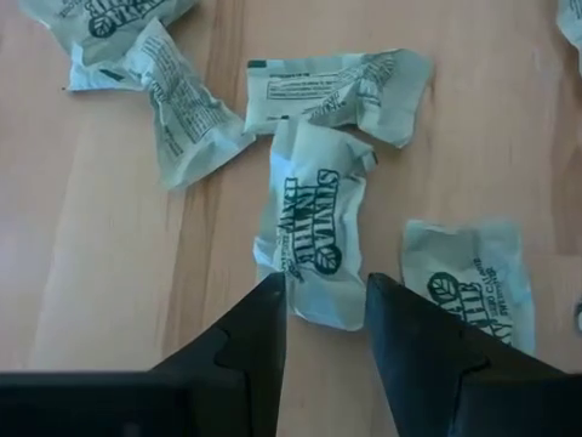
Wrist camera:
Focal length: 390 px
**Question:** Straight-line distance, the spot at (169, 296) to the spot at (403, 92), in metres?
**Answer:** 0.093 metres

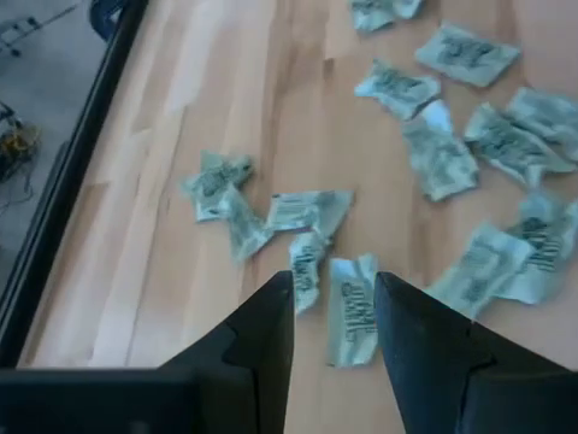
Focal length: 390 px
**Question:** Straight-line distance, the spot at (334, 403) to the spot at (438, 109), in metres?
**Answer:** 0.171 metres

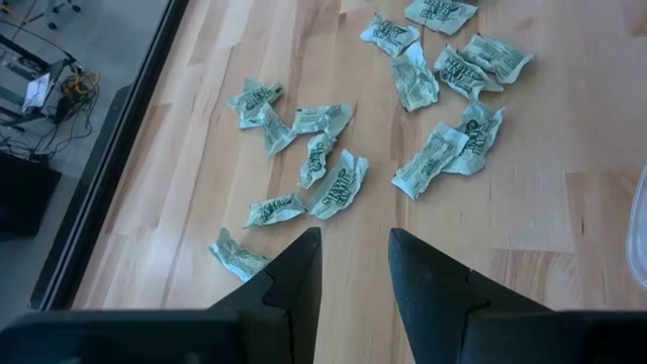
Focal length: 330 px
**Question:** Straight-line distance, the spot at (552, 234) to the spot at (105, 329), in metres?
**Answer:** 0.217 metres

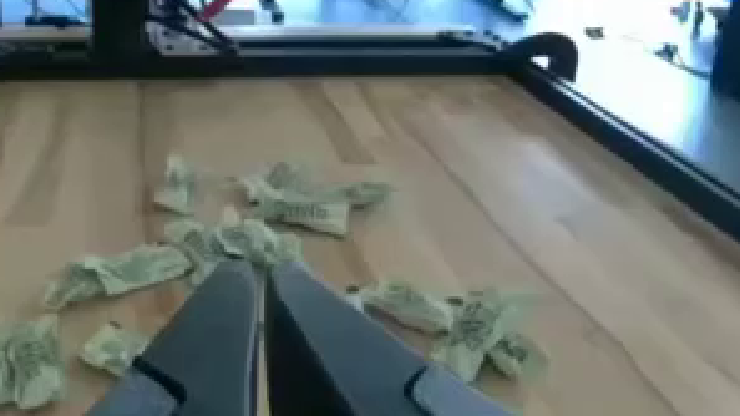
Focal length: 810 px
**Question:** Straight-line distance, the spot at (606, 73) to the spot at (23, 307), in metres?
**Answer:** 3.607 metres

